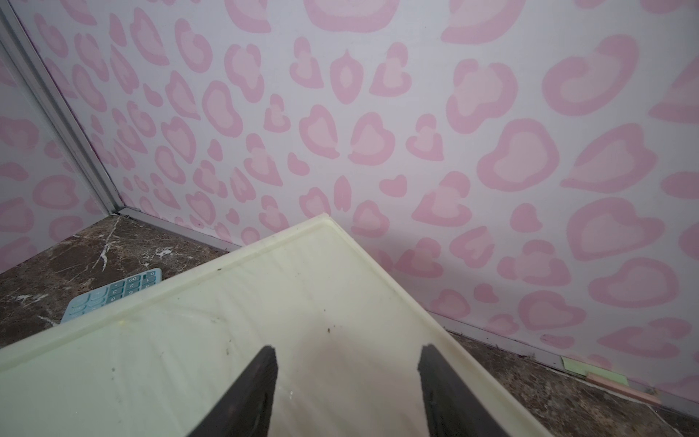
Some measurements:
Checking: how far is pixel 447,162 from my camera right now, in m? 0.285 m
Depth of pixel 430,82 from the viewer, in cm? 25.3 cm
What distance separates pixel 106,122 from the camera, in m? 0.474 m
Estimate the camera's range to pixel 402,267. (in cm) 39.0 cm
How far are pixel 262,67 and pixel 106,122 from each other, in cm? 39.5 cm
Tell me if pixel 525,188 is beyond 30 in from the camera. No
